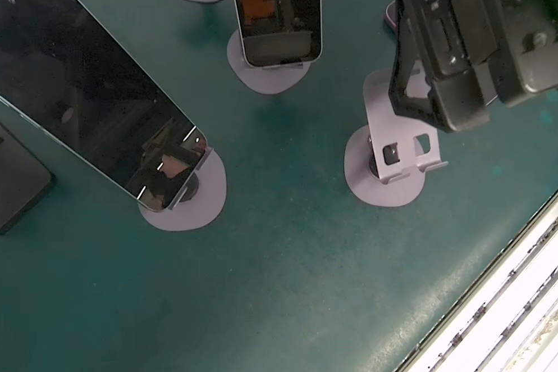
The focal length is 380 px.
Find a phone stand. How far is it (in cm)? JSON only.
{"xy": [197, 209], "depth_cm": 35.5}
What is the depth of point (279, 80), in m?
0.389
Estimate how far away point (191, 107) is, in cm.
37.6
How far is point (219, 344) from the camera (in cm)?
33.3
